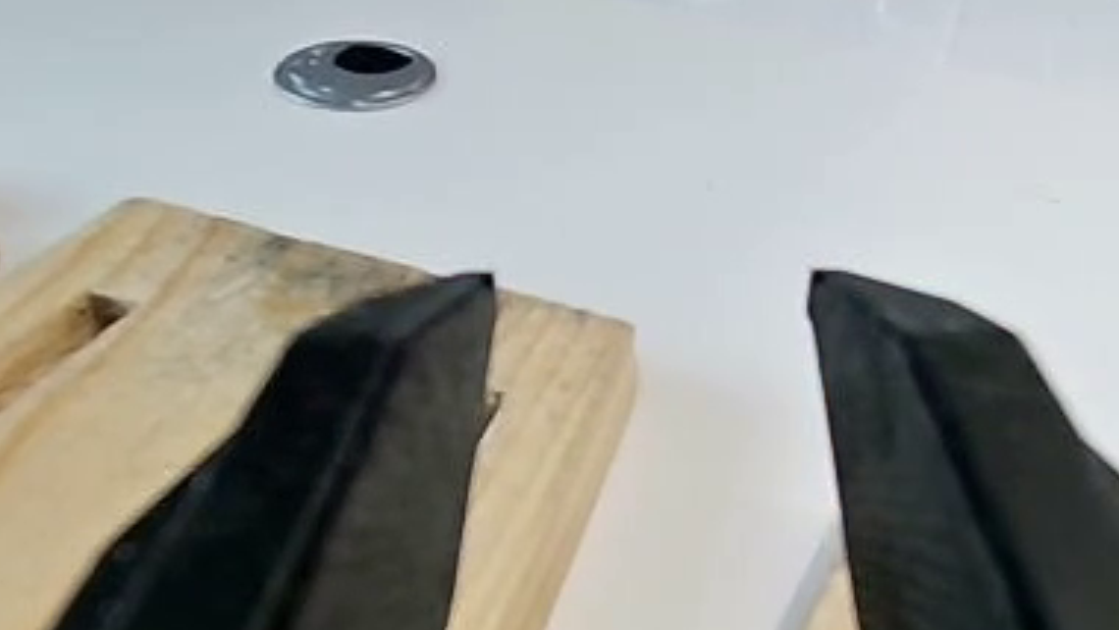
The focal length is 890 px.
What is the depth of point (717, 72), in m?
0.38
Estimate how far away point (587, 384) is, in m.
0.18
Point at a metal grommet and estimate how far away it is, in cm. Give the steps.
Position in the image: (354, 78)
Edges: (275, 76), (434, 76)
Size in the image = 434 - 275 = 159 px
Physical size ≈ 5.9 cm
Distance from the camera = focal length * physical size / size in the image = 890 * 5.9 / 159 = 33.0 cm
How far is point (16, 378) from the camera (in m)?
0.18
